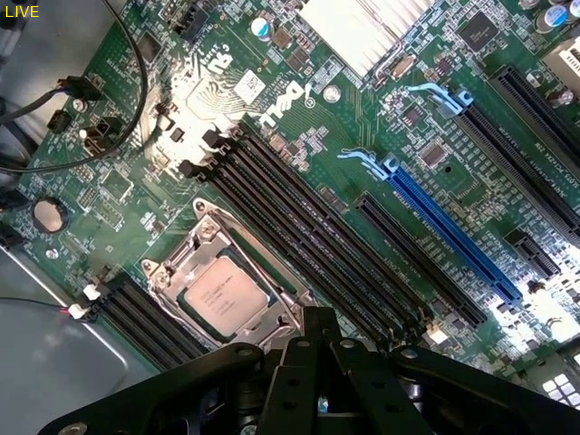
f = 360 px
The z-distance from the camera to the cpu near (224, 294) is 21 centimeters.
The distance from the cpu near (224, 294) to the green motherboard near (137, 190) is 8 centimeters.
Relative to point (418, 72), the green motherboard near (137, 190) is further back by 5 centimeters.
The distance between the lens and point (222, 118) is 18 centimeters.
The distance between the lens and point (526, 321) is 18 centimeters.
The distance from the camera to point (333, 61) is 17 centimeters.
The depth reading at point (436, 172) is 17 centimeters.
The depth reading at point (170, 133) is 19 centimeters.
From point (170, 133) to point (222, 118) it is 3 centimeters.
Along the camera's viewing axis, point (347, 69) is 17 centimeters out.
